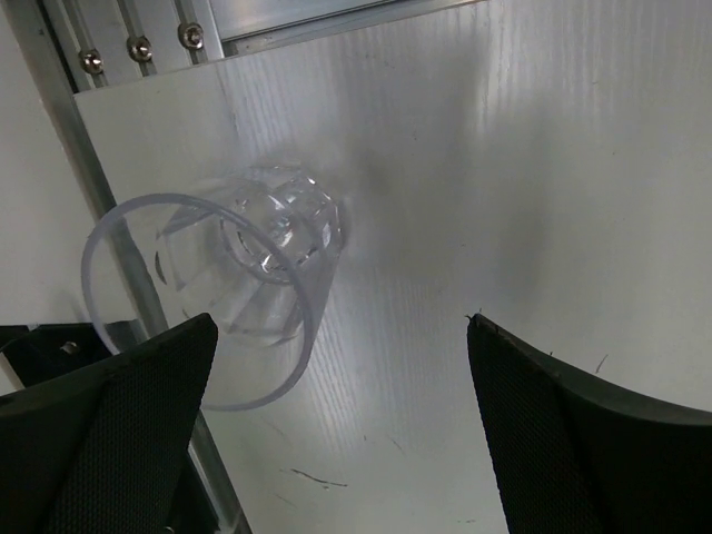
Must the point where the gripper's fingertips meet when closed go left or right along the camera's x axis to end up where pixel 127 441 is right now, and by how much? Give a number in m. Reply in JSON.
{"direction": "left", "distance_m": 0.042}

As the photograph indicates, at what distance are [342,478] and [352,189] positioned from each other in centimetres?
19.7

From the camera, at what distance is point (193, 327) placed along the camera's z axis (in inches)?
5.05

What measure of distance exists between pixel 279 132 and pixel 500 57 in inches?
3.93

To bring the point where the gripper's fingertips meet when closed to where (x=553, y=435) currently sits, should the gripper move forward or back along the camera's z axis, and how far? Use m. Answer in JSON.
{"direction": "back", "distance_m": 0.067}

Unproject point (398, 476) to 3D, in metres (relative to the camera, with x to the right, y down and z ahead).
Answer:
(0.028, 0.133, 0.281)

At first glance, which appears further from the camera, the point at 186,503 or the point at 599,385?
the point at 186,503

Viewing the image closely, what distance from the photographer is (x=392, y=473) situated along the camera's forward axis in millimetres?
281

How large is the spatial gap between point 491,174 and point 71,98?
209 millimetres

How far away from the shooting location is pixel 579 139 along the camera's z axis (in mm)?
181

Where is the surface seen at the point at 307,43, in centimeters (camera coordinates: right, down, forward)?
(-2.1, -9.7, 18.5)

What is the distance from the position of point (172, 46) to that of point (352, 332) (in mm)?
169

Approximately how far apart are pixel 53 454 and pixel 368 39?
17.6 cm

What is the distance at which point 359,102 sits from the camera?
19.1 centimetres

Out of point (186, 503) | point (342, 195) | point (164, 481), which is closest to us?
point (164, 481)

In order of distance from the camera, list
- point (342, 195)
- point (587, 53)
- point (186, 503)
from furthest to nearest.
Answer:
1. point (186, 503)
2. point (342, 195)
3. point (587, 53)

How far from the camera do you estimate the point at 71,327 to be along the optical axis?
0.893 ft

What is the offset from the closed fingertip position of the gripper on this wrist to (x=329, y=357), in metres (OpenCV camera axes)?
(-0.009, 0.033, 0.102)

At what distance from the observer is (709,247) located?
0.618 ft

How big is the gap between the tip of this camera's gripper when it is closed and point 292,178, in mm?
89

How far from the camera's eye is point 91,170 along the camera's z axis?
8.98 inches

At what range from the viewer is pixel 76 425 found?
2.95 inches

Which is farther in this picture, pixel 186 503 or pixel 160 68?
pixel 186 503

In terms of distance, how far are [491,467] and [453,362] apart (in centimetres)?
8.0

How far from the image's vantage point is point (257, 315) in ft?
0.812

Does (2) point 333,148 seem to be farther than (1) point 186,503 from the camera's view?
No

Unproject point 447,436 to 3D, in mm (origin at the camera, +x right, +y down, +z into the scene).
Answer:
(55, 99, 260)
